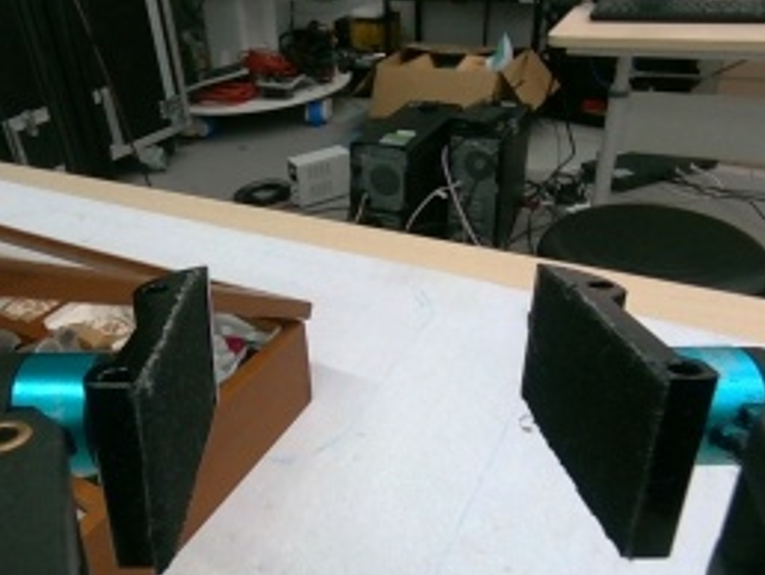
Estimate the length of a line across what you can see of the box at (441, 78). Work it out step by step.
Actual size ~ 67.7 cm
Edge pixels: (376, 82), (550, 72)
Size in pixels = sqrt((550 - 376)**2 + (82 - 72)**2) = 174 px
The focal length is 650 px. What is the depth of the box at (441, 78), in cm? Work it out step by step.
Distance from the camera = focal length * actual size / size in pixels = 650 * 67.7 / 174 = 252.9 cm
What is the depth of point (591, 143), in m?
2.458
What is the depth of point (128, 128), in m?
2.319
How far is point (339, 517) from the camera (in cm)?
28.5
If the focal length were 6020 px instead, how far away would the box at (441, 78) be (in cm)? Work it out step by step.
Distance from the camera = focal length * actual size / size in pixels = 6020 * 67.7 / 174 = 2342.3 cm
